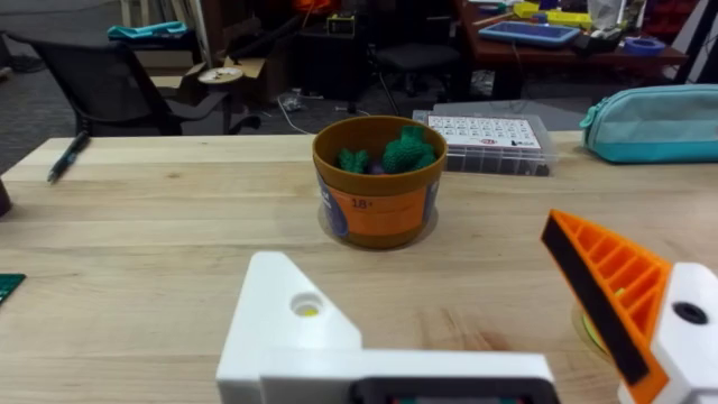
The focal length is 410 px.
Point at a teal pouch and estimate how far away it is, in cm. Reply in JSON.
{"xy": [652, 125], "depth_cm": 56.3}
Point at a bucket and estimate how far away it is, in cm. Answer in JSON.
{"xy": [377, 205], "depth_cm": 39.4}
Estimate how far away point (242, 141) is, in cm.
65.7
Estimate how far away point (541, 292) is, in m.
0.389
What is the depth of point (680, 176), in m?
0.550
